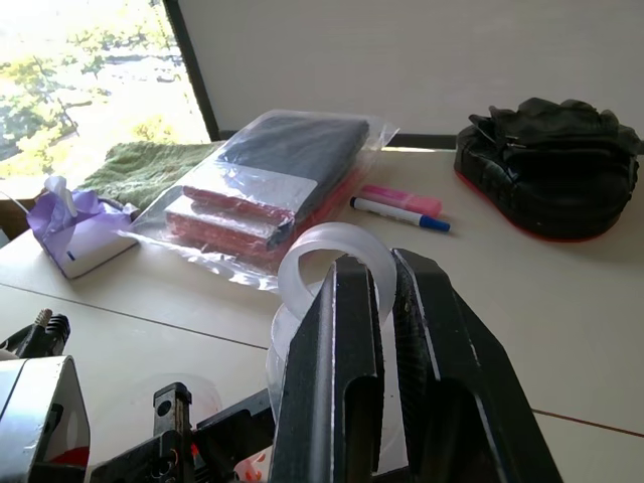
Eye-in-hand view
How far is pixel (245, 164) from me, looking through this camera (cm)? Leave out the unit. 47.7
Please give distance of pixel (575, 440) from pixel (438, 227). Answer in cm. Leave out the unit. 22.6
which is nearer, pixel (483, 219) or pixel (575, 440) pixel (575, 440)
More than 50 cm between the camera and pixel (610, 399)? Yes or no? no
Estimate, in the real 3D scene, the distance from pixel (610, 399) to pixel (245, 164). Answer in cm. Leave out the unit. 40.7
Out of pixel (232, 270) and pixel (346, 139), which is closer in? pixel (232, 270)
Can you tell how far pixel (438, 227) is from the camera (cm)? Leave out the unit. 41.8
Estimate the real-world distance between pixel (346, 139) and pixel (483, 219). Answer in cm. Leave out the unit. 19.1
